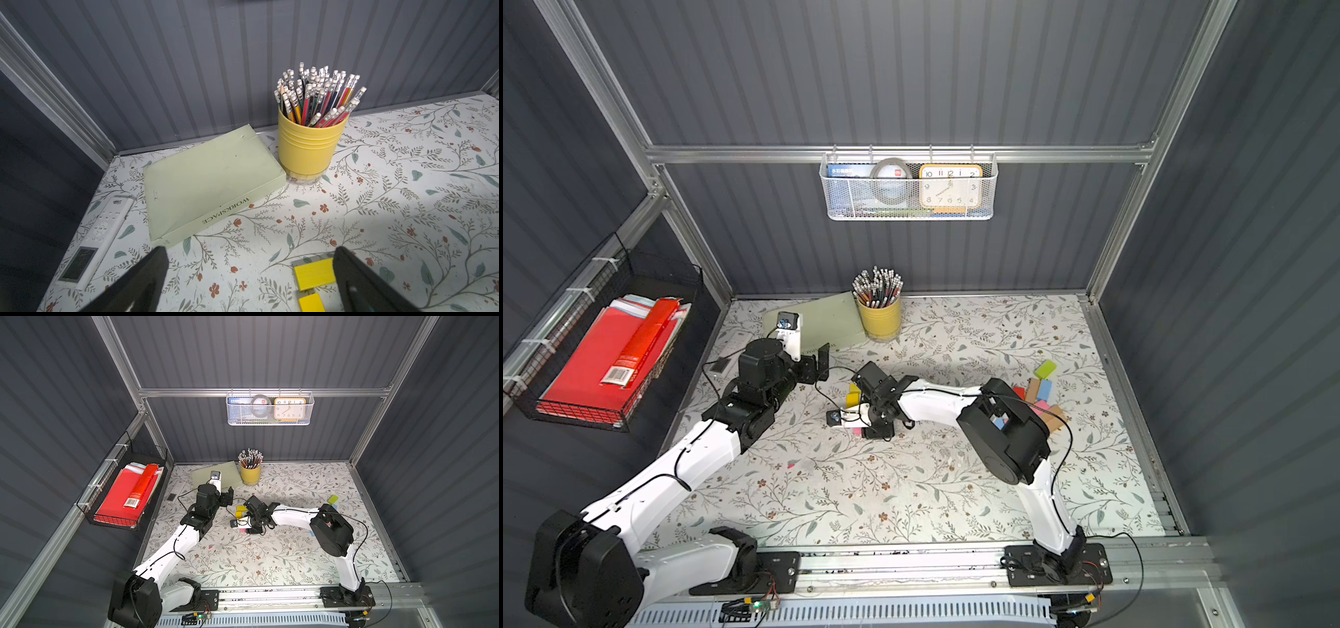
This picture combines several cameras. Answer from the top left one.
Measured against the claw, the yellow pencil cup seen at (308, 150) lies right.
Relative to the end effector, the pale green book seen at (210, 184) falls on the left.
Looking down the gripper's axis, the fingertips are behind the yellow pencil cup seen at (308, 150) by 8 in.
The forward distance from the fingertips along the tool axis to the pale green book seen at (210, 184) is 9 in.
